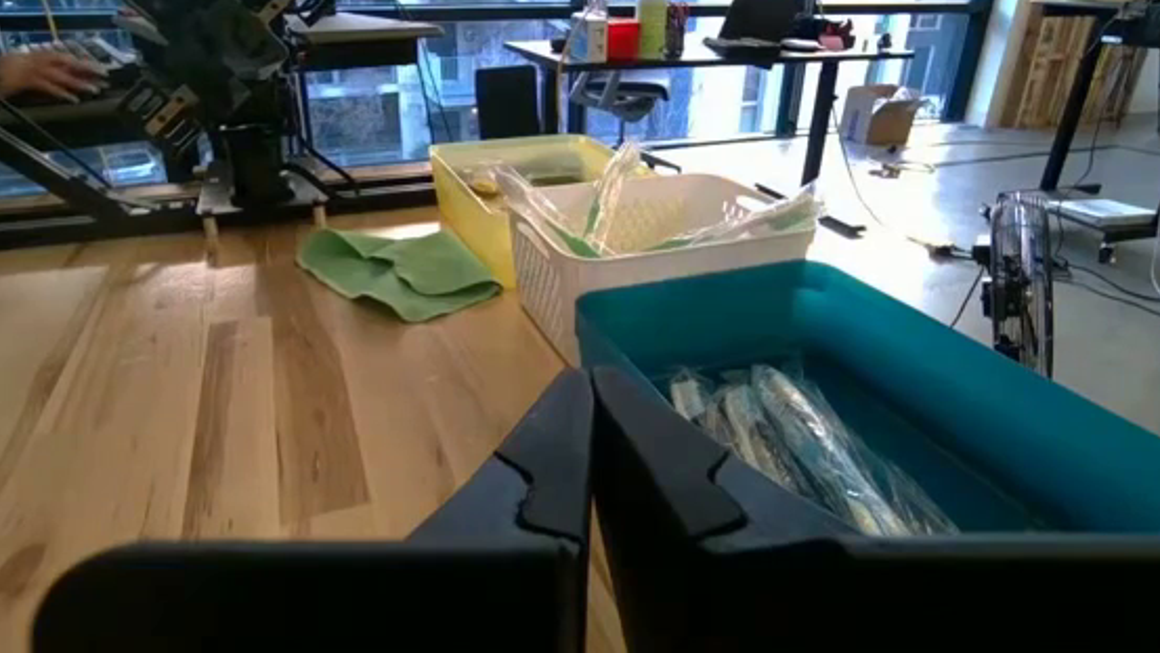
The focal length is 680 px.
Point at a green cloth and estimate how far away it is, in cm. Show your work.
Position in the image: (424, 276)
Opposite edges: (315, 275), (491, 278)
Span in pixels = √((491 - 315)² + (278 - 275)²) = 176 px
True span ≈ 15.3 cm
Distance from the camera = focal length × true span / span in pixels = 680 × 15.3 / 176 = 59.1 cm
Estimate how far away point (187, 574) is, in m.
0.034
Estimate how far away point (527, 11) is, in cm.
375.3
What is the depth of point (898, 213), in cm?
328.7
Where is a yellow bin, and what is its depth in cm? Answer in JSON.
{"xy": [470, 213], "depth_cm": 61.2}
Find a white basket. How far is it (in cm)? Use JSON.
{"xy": [672, 204], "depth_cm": 57.5}
